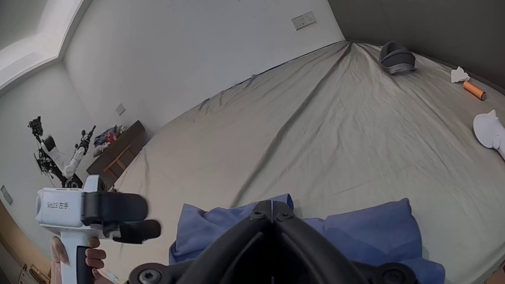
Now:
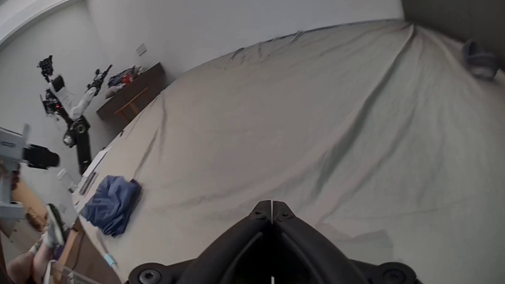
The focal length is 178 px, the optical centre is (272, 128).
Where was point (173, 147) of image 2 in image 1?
[153, 190]
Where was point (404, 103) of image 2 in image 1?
[313, 122]
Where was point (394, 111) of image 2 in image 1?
[303, 131]
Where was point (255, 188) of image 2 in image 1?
[202, 205]
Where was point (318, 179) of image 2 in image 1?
[240, 193]
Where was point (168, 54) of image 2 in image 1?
[145, 111]
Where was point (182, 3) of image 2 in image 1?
[151, 64]
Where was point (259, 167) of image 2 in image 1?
[206, 192]
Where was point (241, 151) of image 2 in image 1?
[196, 184]
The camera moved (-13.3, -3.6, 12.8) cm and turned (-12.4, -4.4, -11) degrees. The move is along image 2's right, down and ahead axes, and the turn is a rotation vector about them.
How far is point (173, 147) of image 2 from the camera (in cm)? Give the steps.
In image 1: (153, 190)
Lens distortion: too large to triangulate
Depth ≈ 50.5 cm
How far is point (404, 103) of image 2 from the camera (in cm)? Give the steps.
In image 1: (313, 122)
Lens distortion: too large to triangulate
Depth ≈ 32.0 cm
